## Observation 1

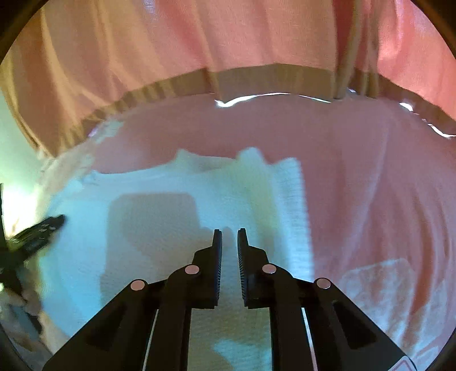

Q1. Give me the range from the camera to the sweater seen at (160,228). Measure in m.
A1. 0.177 m

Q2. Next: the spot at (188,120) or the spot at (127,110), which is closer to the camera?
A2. The spot at (188,120)

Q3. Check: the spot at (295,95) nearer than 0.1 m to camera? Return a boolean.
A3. False

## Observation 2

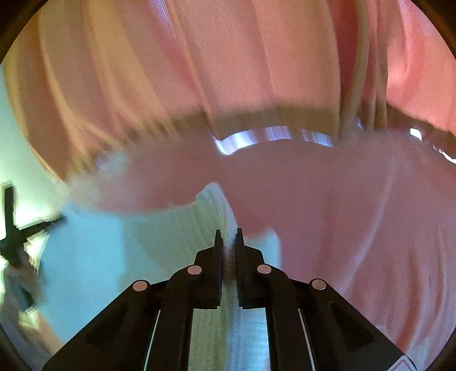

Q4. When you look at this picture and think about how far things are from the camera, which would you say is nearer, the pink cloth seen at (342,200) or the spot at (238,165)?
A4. The pink cloth seen at (342,200)

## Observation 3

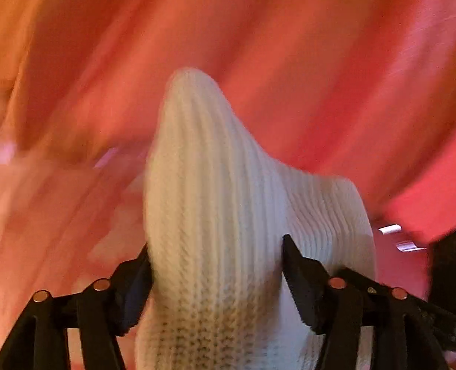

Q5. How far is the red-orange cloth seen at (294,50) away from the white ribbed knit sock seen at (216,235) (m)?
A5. 0.322 m

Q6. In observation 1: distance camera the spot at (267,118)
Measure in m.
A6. 0.292 m

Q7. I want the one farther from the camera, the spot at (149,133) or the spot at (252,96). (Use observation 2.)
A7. The spot at (149,133)

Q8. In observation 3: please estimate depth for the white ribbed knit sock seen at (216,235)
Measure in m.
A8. 0.100 m

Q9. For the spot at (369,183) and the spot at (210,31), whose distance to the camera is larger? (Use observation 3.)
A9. The spot at (369,183)

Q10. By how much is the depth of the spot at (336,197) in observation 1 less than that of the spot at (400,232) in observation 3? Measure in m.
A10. 0.524 m

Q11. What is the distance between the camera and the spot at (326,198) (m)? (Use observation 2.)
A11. 0.226 m

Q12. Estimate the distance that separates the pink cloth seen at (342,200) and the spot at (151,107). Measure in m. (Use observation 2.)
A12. 0.433 m

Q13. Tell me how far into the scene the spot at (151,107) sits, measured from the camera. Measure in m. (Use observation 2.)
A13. 0.361 m

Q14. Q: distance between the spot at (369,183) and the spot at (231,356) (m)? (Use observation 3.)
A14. 0.558 m

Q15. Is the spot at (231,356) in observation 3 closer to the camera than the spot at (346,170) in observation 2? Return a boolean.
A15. True

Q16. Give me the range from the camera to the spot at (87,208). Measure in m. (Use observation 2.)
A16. 0.333 m

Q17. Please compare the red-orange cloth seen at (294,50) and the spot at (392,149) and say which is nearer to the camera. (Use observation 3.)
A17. The red-orange cloth seen at (294,50)

